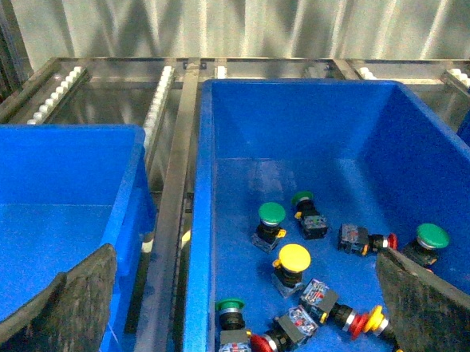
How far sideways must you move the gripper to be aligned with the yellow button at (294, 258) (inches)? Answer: Right 3.7 inches.
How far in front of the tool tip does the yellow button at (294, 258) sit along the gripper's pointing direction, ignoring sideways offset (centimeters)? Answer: 22.4 centimeters.
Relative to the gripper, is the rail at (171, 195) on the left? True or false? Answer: True.
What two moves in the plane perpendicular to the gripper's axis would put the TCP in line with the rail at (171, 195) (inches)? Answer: Left 3.1 inches, down 8.1 inches.
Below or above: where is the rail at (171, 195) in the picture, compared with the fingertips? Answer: Above.
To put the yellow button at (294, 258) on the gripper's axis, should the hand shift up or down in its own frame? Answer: Down.
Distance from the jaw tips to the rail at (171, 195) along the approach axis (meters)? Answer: 0.364 meters.
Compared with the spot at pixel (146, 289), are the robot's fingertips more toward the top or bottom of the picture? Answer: Top.
